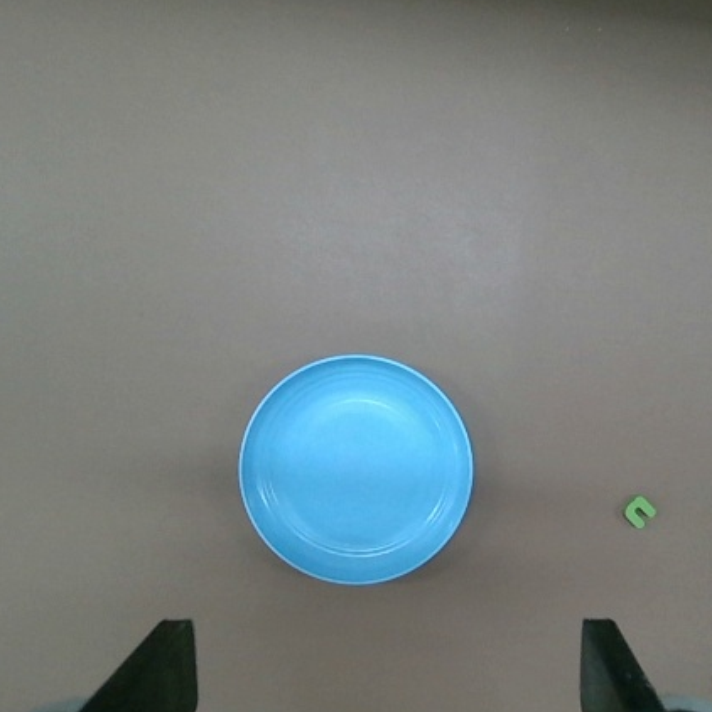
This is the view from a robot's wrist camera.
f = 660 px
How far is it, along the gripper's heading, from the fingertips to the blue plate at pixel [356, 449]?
roughly 408 millimeters
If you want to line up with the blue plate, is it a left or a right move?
left
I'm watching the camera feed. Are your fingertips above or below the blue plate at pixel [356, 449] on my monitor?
below
